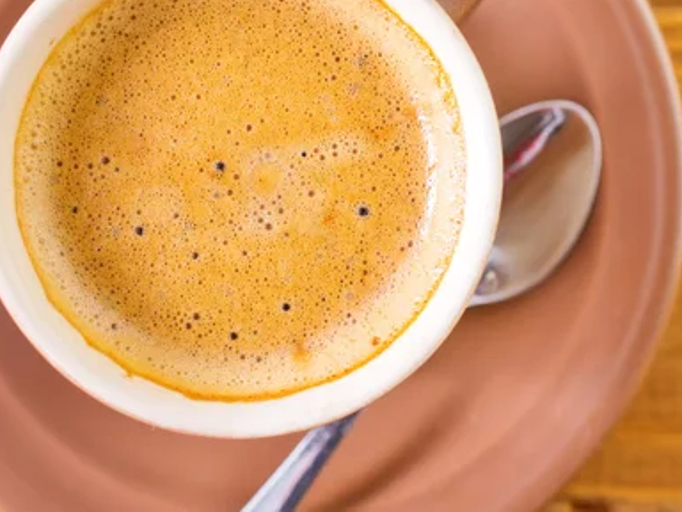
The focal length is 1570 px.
From where the picture was taken, the coffee at (x=242, y=175) is about 27 cm away.
